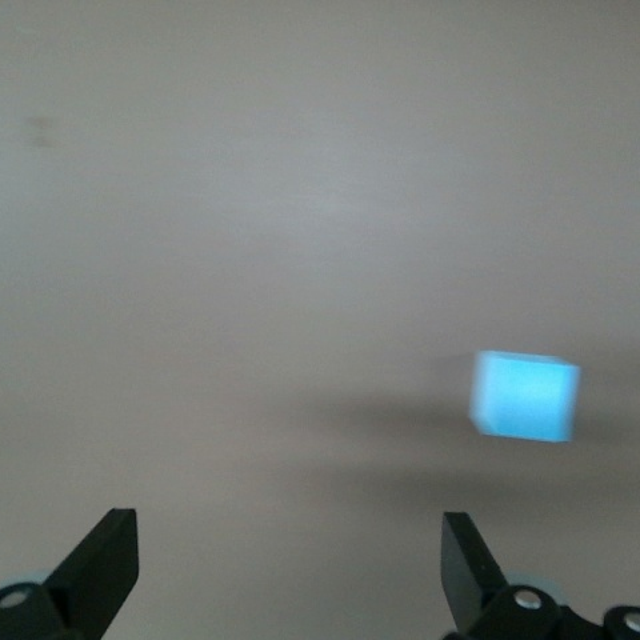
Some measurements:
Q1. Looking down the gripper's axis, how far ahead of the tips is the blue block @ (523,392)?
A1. Around 225 millimeters to go.

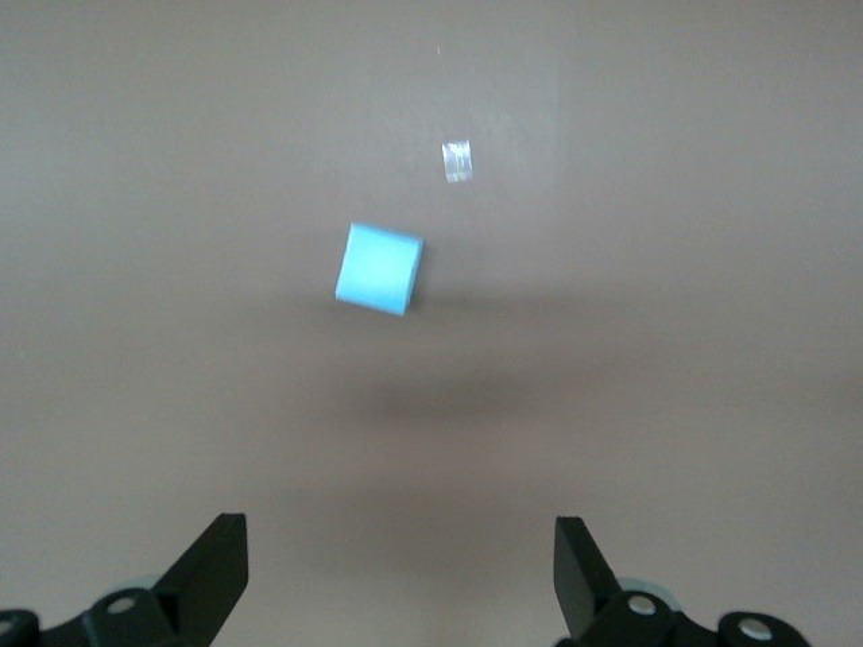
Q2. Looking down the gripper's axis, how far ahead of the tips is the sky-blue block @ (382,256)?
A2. Around 287 millimeters to go.

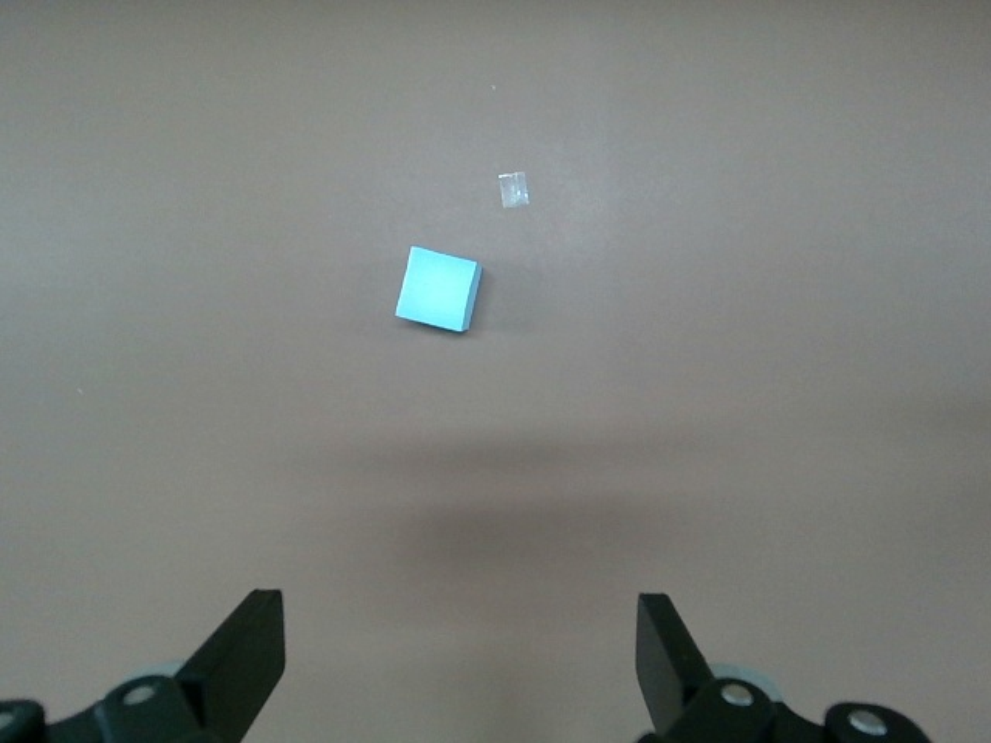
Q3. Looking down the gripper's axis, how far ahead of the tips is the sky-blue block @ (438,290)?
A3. Around 366 millimeters to go.

